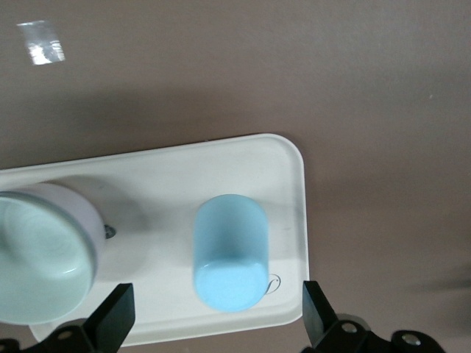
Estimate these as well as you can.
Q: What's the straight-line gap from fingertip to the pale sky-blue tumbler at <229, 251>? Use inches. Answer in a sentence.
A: Right now, the pale sky-blue tumbler at <229, 251> is 1.5 inches from the gripper tips.
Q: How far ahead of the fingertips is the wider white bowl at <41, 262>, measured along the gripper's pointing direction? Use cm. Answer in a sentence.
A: The remaining forward travel before the fingers are even with the wider white bowl at <41, 262> is 10.7 centimetres.
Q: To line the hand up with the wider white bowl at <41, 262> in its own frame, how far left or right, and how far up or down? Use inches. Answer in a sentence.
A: Aligning the claw with the wider white bowl at <41, 262> in the gripper's own frame takes 7.1 inches left and 1.1 inches down.
